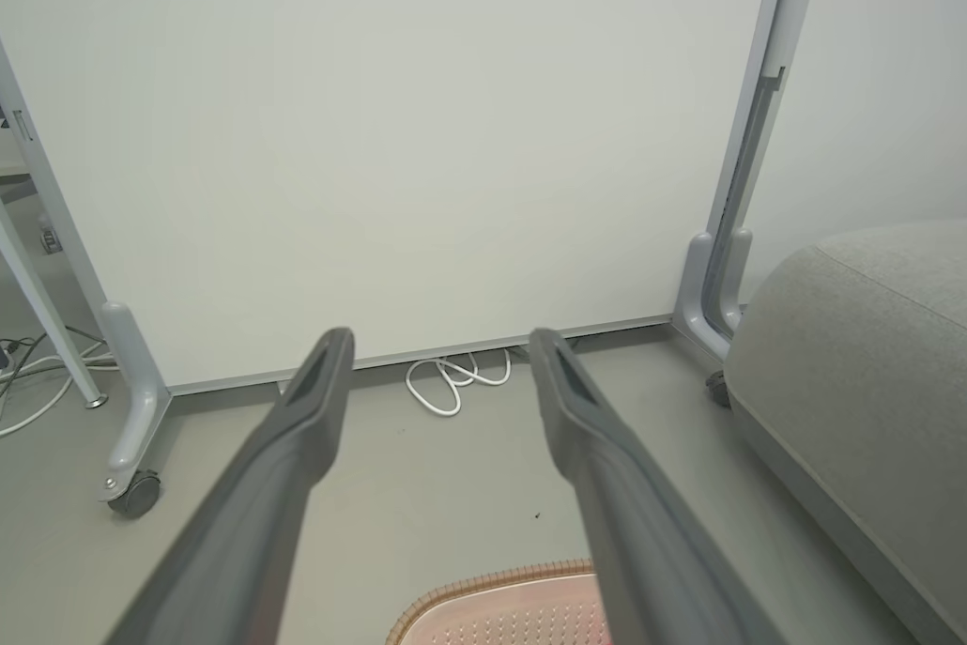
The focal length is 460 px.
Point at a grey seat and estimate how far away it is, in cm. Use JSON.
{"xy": [890, 364], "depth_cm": 41.0}
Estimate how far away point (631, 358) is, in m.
0.88
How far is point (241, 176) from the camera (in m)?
0.60
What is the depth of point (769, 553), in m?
0.55
